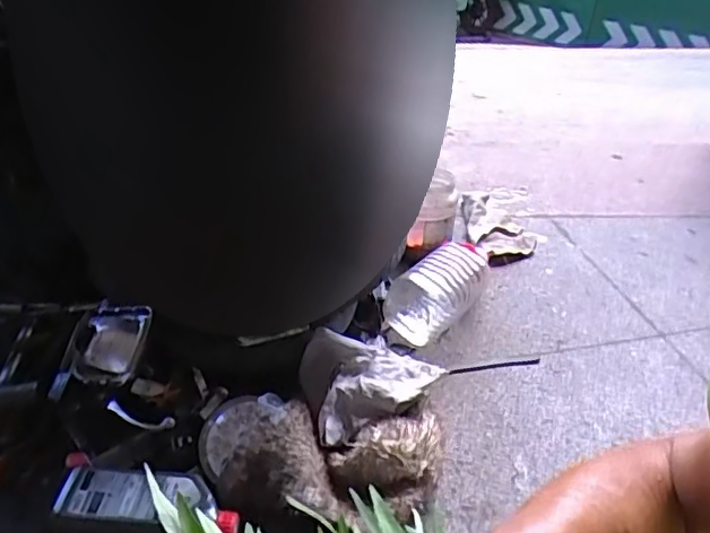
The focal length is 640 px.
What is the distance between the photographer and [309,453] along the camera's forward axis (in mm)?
854

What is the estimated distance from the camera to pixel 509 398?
1046 millimetres

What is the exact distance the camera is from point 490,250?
1336mm

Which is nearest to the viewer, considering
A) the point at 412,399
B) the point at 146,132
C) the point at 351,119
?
the point at 351,119

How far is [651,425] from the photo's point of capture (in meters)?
0.998

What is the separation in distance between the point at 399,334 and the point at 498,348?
177mm

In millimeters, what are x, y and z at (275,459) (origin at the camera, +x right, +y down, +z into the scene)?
(-106, 257, 850)

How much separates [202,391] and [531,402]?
52.4 centimetres

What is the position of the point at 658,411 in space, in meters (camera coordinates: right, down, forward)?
(0.487, 0.233, 1.021)

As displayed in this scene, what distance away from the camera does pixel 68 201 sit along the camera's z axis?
98.0 centimetres

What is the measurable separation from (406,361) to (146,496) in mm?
408

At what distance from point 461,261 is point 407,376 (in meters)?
0.287

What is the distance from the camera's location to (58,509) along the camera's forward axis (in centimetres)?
79.2

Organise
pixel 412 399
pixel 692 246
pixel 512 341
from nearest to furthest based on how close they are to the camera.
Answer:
pixel 412 399
pixel 512 341
pixel 692 246

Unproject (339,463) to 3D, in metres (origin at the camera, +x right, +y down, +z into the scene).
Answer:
(-0.021, 0.269, 0.869)

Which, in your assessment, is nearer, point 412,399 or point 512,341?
point 412,399

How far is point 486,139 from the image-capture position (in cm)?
173.0

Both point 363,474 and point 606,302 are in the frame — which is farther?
point 606,302

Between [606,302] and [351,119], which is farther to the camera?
[606,302]

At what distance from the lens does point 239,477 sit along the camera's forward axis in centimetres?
85.8

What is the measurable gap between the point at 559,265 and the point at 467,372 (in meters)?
0.390

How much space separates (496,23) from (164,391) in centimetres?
190.4

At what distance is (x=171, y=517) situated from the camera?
1.280 feet
